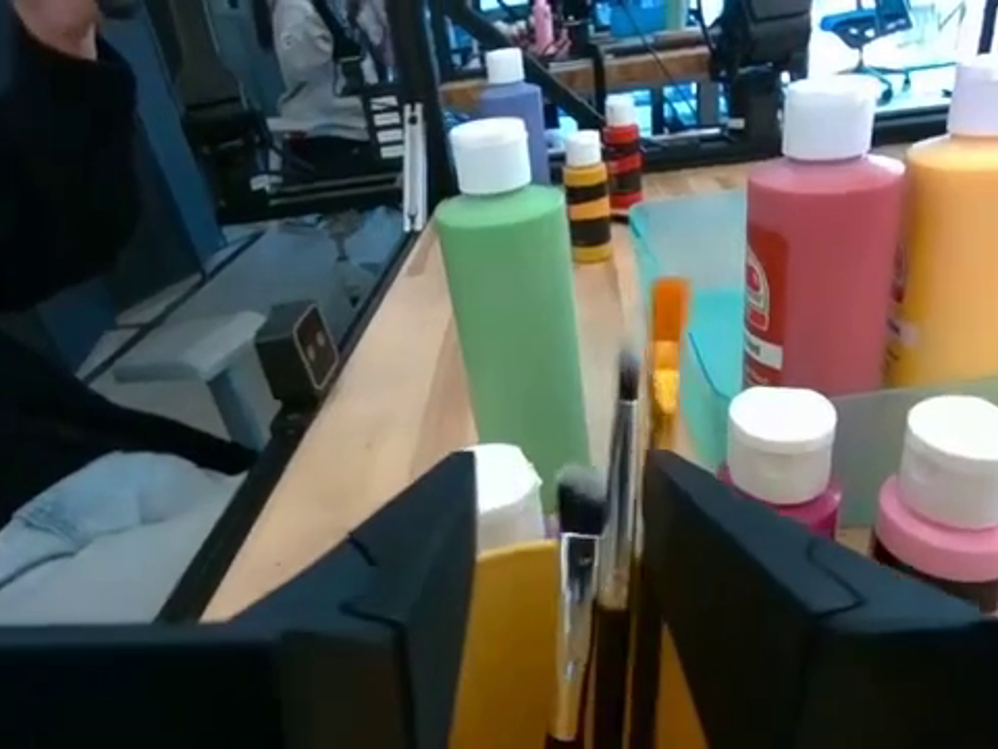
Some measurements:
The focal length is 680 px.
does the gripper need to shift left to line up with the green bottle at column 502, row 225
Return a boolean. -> True
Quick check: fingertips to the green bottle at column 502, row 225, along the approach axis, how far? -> Approximately 0.146m.
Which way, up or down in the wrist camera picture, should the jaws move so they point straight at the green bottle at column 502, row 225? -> Up.
